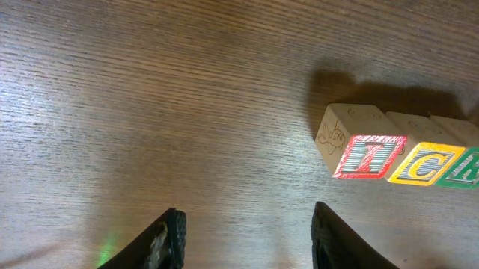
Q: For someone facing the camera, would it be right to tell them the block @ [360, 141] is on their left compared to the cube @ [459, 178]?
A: no
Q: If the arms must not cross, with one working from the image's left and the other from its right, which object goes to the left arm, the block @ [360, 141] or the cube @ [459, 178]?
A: the block
